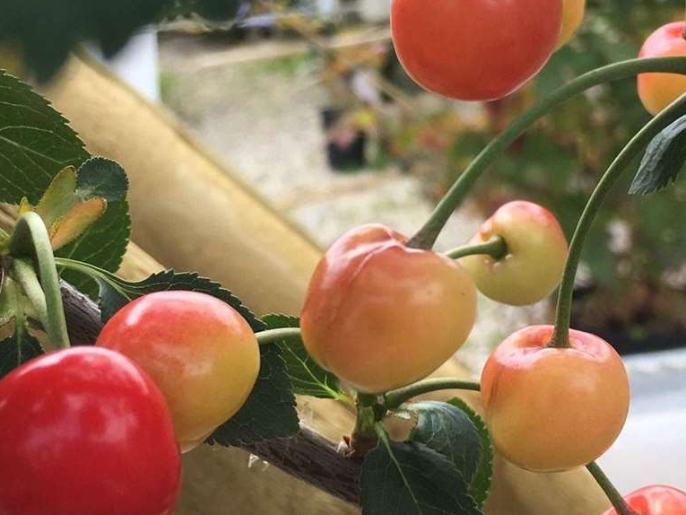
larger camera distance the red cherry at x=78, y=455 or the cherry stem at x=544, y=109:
the cherry stem
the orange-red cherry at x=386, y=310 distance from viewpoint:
0.229 m
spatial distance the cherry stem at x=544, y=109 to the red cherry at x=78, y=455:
0.076 m
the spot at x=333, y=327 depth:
0.230 m
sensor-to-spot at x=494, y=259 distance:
0.337 m
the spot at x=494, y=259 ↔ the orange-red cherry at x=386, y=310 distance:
0.110 m
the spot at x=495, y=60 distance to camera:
0.246 m
